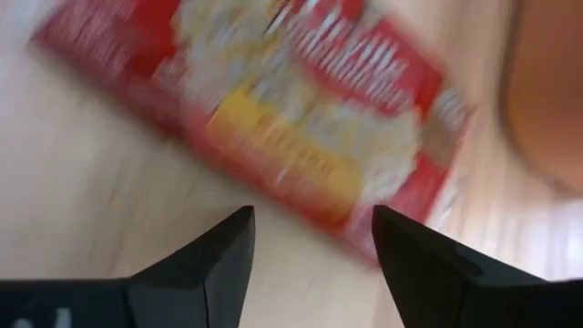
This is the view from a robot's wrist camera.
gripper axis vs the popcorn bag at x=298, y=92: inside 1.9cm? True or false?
false
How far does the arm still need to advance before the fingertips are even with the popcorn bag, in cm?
Along where the gripper points, the separation between its tips and the popcorn bag is 1.8cm.
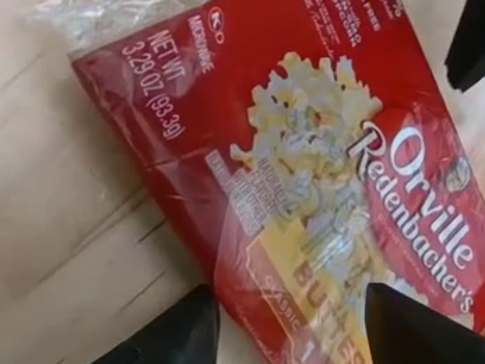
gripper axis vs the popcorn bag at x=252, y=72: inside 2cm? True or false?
false
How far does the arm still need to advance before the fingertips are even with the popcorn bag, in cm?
Along where the gripper points, the separation between its tips and the popcorn bag is 0.7cm.
